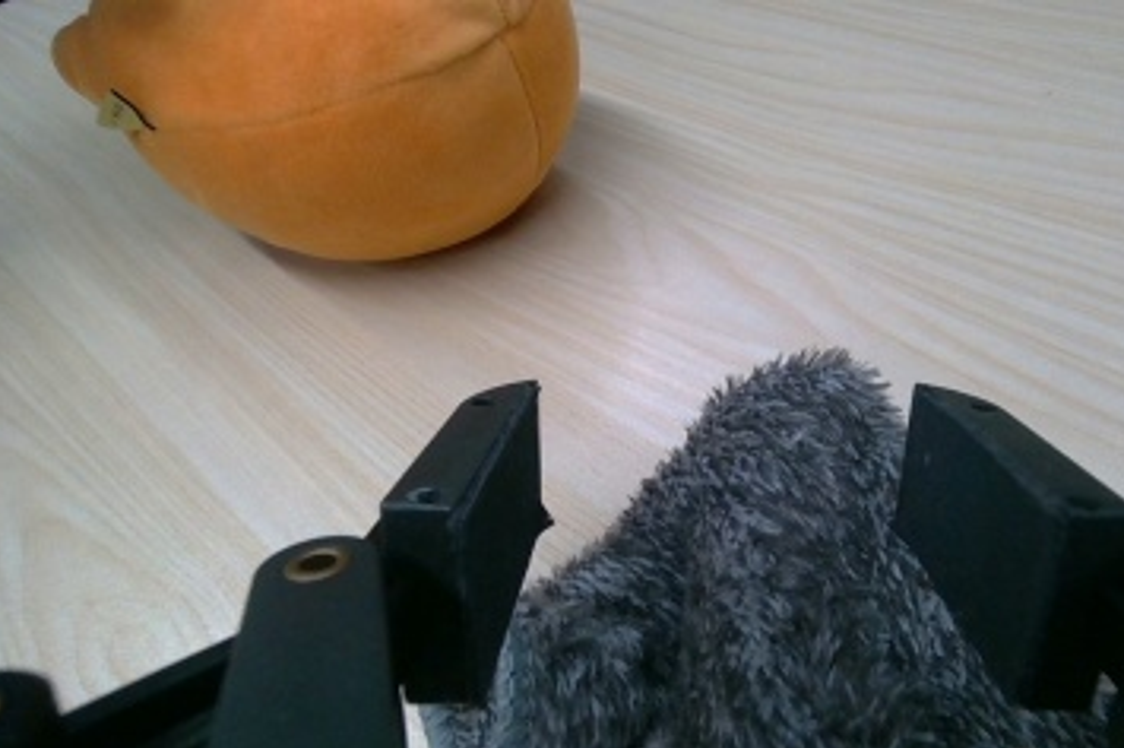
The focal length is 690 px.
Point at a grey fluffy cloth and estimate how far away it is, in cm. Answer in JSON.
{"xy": [742, 635], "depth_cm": 10.0}
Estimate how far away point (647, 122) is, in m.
0.271
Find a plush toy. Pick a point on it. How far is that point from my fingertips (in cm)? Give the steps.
Where the fingertips would meet: at (708, 420), depth: about 11.2 cm
Plush toy: at (356, 122), depth: about 17.1 cm
Forward = object depth - fingertip depth = 17.1 - 11.2 = 5.9 cm
Right of the fingertips: about -8.3 cm
Down from the fingertips: about -7.1 cm
Distance = sqrt(forward^2 + right^2 + down^2) = sqrt(5.9^2 + (-8.3)^2 + (-7.1)^2) = 12.4 cm
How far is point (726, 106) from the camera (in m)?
0.271
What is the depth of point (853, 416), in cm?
13.1
